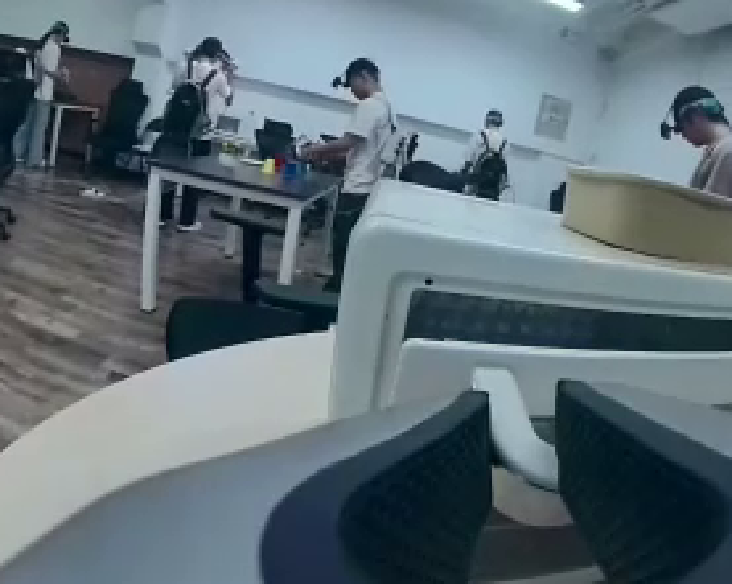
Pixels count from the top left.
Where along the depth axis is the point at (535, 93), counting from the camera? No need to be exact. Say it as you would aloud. Three hundred ninety centimetres.
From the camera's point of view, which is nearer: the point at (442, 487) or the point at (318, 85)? The point at (442, 487).
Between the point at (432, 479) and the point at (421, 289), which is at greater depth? The point at (421, 289).
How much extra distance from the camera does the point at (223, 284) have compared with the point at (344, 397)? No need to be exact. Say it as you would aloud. Two hundred forty-eight centimetres.
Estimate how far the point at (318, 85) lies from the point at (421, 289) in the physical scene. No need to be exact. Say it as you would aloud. Four hundred forty-four centimetres.
